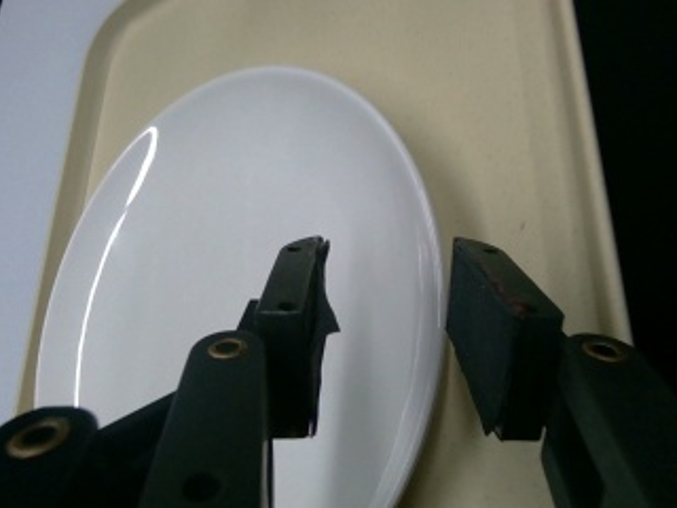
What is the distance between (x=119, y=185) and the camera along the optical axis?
23.4 centimetres

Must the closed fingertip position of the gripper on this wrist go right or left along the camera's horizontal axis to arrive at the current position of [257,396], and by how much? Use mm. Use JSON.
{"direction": "left", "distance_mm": 21}

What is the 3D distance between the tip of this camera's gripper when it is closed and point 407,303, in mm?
17

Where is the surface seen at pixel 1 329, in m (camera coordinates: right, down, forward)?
(-0.213, 0.047, 0.290)

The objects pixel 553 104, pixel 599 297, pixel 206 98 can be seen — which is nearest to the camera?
pixel 599 297

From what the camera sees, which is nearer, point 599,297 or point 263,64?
point 599,297

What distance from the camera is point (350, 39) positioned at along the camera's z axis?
186 mm

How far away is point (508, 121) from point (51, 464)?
139 millimetres

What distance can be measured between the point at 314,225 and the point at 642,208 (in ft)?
0.332

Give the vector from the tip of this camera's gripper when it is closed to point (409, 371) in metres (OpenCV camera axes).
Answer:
(0.008, 0.023, 0.007)

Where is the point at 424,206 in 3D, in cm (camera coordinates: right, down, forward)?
(2.4, -1.3, 12.8)

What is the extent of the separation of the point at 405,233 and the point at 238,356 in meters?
0.076

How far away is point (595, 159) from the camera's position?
0.393 ft

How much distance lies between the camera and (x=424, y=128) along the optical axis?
15.6 cm

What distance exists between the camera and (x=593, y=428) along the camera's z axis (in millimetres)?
59

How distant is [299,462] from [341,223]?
79 millimetres

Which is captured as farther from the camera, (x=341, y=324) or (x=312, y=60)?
(x=312, y=60)

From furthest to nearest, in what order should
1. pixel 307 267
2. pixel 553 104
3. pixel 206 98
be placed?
1. pixel 206 98
2. pixel 553 104
3. pixel 307 267

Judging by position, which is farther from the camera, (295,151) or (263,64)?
(263,64)

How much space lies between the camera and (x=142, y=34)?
28.0 centimetres

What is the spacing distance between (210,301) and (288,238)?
1.75 inches

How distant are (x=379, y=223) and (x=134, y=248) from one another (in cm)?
13.6

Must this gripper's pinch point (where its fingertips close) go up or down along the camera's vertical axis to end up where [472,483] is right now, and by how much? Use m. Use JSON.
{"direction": "down", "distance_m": 0.053}

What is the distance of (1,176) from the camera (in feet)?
1.156

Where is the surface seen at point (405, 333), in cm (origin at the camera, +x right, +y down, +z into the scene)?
(1.8, 2.2, 12.5)

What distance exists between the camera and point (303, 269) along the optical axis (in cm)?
9.2

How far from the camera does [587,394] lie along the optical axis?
0.202 feet
